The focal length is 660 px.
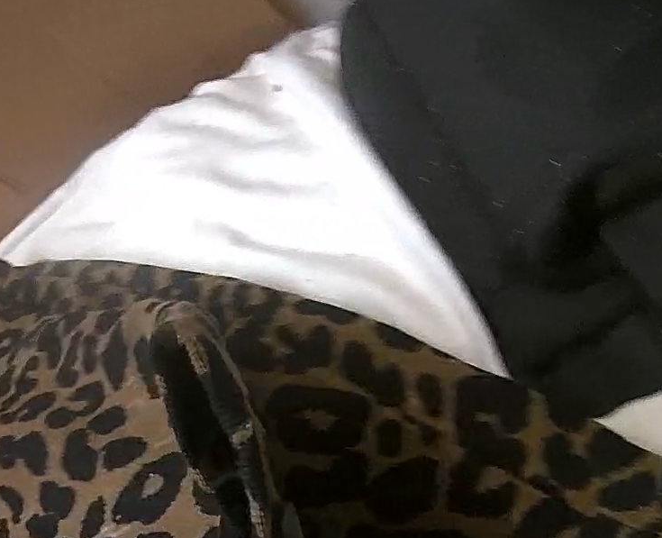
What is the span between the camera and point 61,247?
349 millimetres

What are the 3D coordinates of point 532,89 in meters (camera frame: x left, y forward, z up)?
(-0.059, 0.185, 0.053)

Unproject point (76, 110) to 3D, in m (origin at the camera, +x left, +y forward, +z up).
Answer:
(0.158, 0.396, 0.105)

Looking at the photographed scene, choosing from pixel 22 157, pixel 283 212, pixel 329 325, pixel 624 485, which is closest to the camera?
pixel 624 485

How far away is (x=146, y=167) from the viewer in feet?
1.138

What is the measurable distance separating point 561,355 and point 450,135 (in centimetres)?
8.1

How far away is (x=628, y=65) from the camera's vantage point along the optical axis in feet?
0.545

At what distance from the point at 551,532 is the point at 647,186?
88 millimetres

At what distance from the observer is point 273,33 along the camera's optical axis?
37.3 centimetres

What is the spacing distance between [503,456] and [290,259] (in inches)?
4.70

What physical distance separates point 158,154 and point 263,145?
0.251ft

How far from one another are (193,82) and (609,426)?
1.053ft

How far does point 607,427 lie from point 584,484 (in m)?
0.015

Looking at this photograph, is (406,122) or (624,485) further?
(406,122)

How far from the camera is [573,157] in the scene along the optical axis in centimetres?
16.4

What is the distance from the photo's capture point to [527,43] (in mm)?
194

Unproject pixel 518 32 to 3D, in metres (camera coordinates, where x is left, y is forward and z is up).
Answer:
(-0.060, 0.198, 0.076)

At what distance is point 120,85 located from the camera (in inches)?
15.24

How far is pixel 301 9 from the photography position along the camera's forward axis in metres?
0.368

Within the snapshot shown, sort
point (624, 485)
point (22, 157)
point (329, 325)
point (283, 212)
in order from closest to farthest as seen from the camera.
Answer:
point (624, 485), point (329, 325), point (283, 212), point (22, 157)

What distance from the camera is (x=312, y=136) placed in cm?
28.7

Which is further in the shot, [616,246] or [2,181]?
[2,181]

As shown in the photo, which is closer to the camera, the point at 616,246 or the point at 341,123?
the point at 616,246
